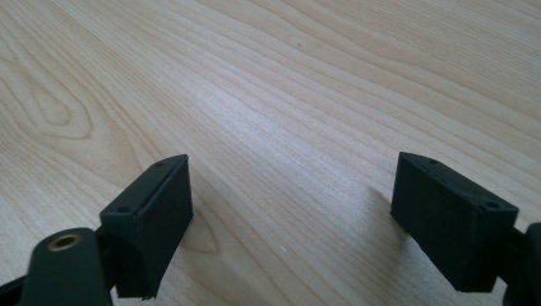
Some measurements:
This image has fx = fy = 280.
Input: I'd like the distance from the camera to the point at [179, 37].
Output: 15.3 cm.
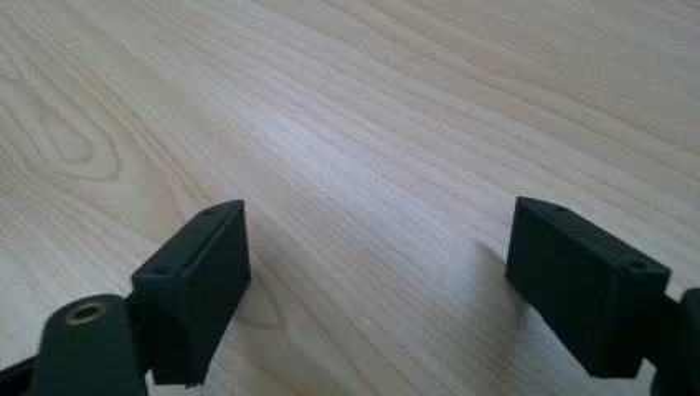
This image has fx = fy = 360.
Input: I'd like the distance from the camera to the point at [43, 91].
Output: 14.0 cm.
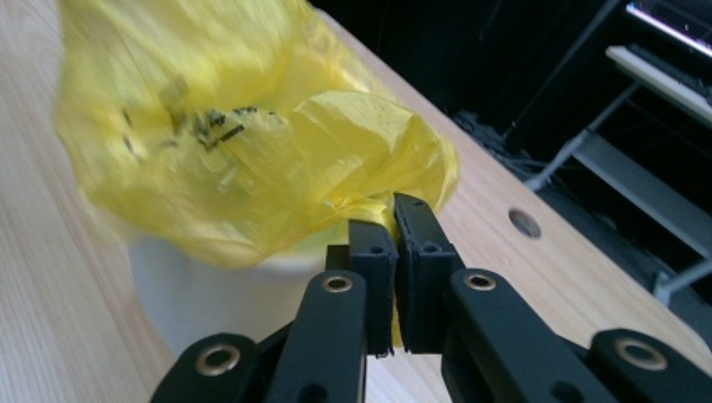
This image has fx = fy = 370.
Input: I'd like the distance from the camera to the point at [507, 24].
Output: 164.4 cm.
